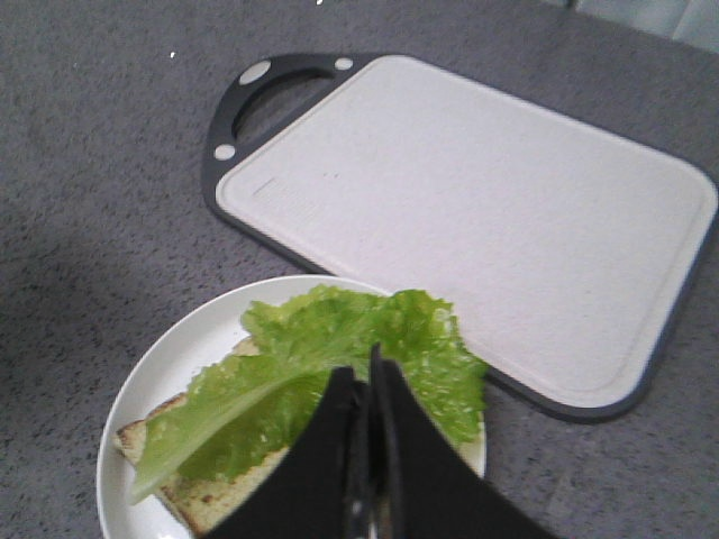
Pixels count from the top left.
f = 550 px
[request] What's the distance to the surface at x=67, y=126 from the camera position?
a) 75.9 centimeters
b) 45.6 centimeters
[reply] b)
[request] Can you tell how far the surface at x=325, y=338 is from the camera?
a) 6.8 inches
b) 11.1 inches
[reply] b)
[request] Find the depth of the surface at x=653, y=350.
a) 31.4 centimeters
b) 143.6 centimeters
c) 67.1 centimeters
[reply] a)
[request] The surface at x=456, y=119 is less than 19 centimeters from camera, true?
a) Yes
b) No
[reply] b)
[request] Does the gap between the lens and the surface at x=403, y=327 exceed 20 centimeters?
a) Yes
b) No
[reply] a)
